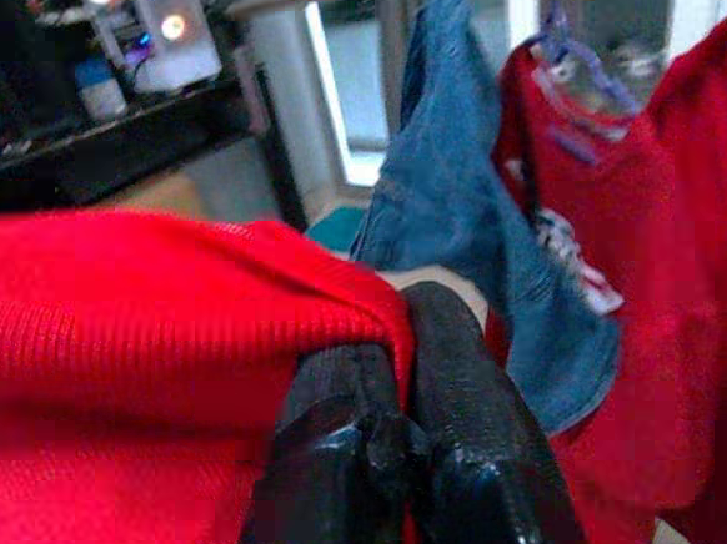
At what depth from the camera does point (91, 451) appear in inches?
3.56

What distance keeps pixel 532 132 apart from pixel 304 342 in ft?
1.36

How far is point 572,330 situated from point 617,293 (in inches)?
1.99

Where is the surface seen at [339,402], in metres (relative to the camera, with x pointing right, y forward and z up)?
(-0.003, 0.063, -0.017)

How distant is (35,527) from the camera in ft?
0.29

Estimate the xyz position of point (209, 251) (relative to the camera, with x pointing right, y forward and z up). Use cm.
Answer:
(-2.7, 8.8, 0.4)

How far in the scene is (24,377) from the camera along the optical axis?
0.08 meters

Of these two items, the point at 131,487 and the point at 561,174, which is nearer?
the point at 131,487

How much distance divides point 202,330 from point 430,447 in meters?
0.04

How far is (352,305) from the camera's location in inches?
2.97

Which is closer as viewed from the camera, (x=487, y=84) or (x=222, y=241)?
(x=222, y=241)

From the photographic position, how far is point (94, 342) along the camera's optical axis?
74 millimetres

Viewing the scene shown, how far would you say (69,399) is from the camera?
0.262 feet

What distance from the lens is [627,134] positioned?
35.2cm

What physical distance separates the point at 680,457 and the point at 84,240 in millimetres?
451

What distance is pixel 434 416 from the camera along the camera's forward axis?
64mm

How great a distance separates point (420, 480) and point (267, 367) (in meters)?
0.03

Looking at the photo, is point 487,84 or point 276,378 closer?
point 276,378

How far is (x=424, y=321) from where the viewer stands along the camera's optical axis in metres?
0.08

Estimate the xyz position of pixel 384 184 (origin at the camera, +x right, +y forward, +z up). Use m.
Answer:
(0.020, 0.502, 0.088)
